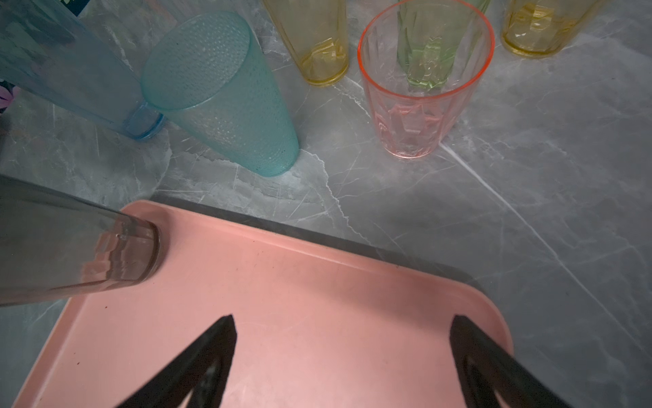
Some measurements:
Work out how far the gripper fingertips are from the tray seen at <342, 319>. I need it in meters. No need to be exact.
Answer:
Around 0.10 m
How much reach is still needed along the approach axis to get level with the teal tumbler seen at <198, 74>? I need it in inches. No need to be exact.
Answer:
Around 6 in
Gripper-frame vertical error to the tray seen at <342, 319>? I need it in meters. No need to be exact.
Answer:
0.08 m down
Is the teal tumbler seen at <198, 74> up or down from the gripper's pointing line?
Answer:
Up
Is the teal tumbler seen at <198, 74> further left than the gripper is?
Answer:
Yes
